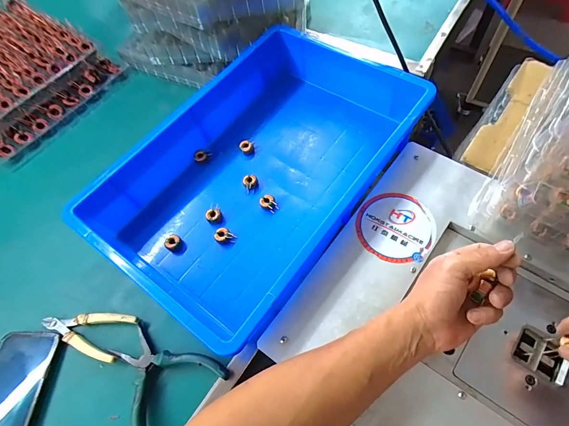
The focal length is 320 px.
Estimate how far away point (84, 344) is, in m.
0.391
